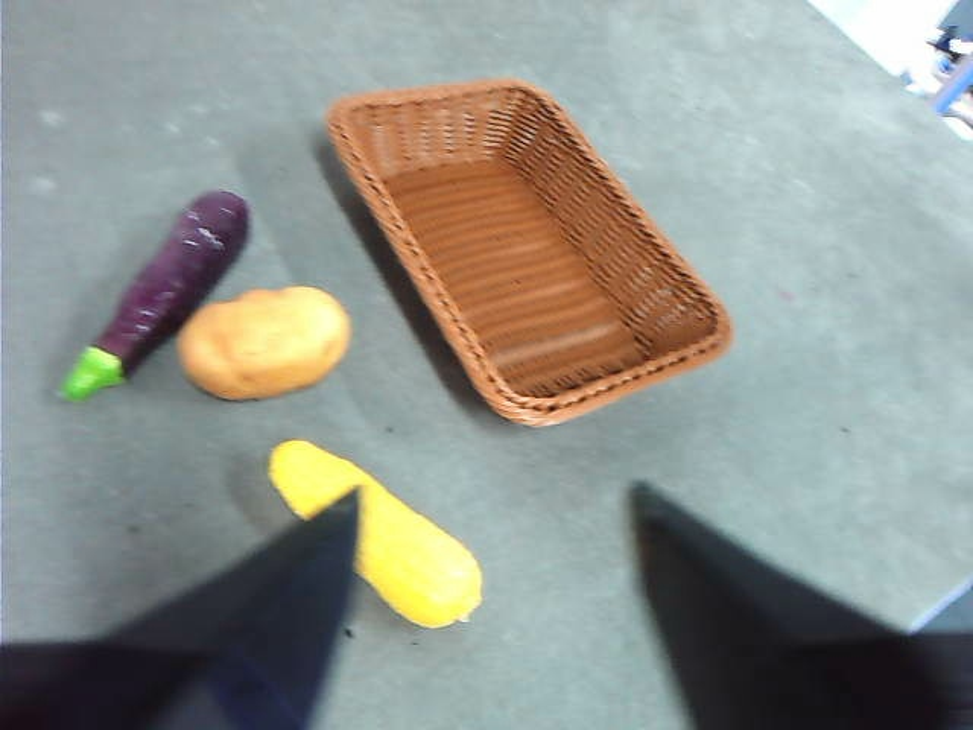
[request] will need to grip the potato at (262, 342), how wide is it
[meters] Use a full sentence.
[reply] Side to side, the width of the potato at (262, 342) is about 0.061 meters.
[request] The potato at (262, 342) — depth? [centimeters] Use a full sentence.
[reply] The potato at (262, 342) lies at roughly 38.1 centimeters from the camera.
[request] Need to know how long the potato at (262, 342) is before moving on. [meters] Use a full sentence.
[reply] The maximum extent of the potato at (262, 342) is roughly 0.096 meters.
